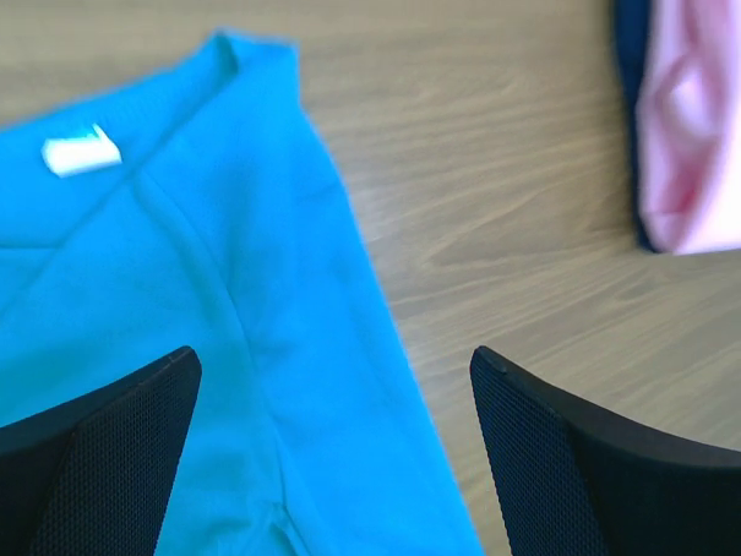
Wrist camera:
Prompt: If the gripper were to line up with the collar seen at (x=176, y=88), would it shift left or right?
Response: My answer: left.

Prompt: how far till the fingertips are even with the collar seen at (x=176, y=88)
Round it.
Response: 0.13m along the approach axis.

